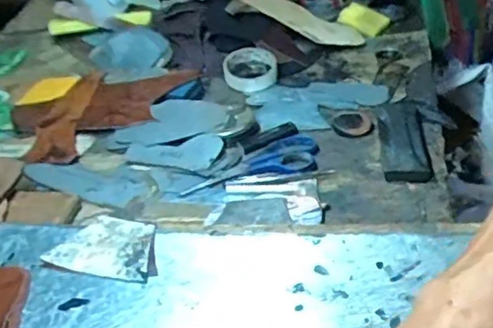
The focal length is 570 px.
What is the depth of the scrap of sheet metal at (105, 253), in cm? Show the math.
Opposite edges: (43, 253), (156, 275)
True size ≈ 11.9 cm
Size in the image = √((156 − 43)² + (275 − 253)²) = 115 px
Depth = focal length × true size / size in the image = 570 × 11.9 / 115 = 59.0 cm
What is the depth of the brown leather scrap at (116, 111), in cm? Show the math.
Opposite edges: (29, 150), (199, 74)
True size ≈ 27.8 cm
Size in the image = √((199 − 29)² + (150 − 74)²) = 186 px
Depth = focal length × true size / size in the image = 570 × 27.8 / 186 = 85.2 cm
